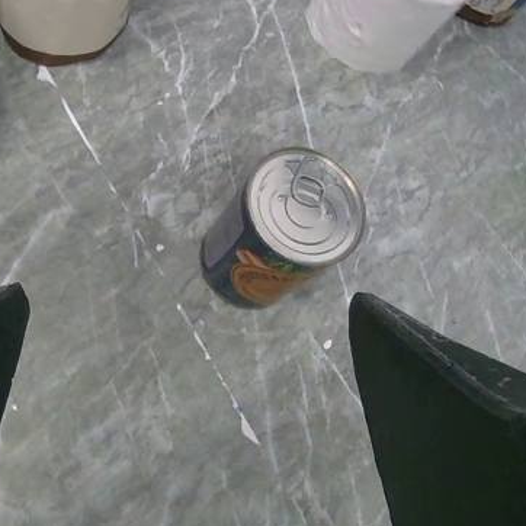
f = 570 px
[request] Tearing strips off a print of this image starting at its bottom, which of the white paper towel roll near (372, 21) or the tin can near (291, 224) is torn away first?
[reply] the tin can
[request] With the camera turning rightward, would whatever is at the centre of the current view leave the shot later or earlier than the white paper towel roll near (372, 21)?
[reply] earlier
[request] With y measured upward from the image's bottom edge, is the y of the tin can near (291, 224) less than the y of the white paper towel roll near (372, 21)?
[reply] yes
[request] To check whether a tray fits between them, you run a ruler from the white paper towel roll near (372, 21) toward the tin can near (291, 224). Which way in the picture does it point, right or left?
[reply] left
